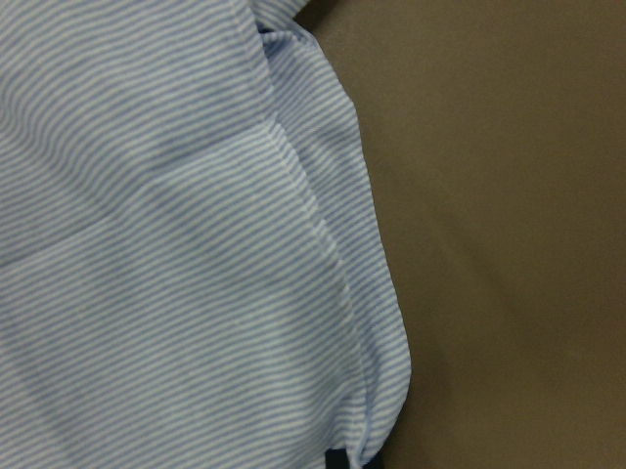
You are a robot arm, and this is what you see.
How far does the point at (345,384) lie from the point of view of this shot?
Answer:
5.9 in
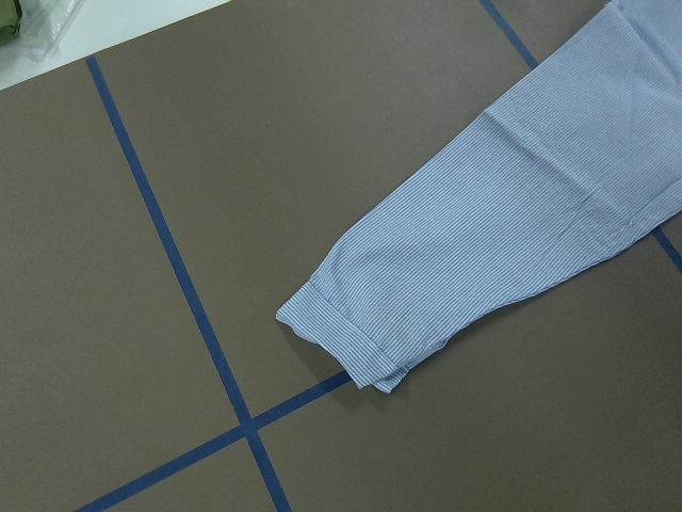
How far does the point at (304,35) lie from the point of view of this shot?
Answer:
20.2 in
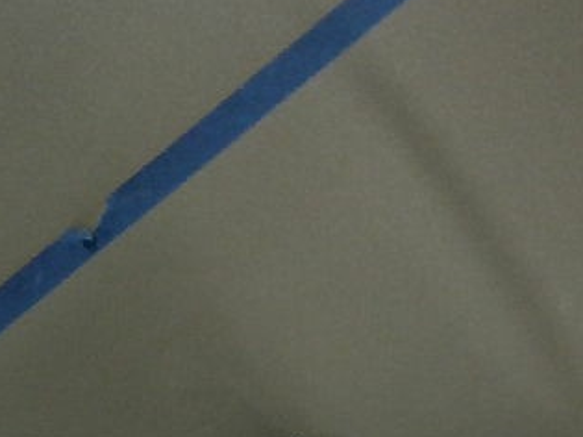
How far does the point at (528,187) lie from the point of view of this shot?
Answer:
8.9 in
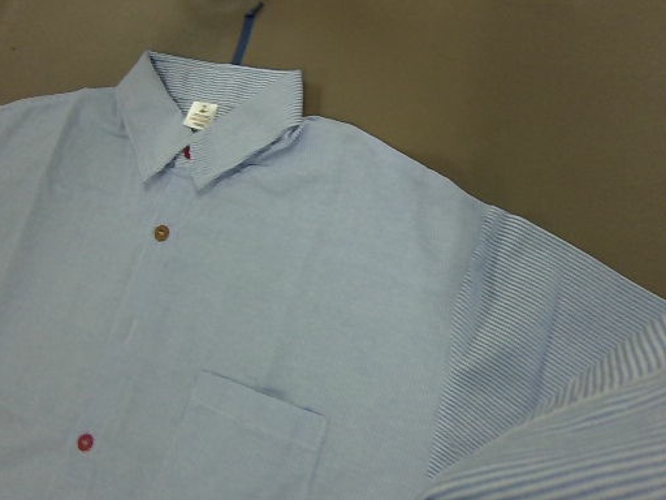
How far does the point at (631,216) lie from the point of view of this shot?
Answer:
14.2 in
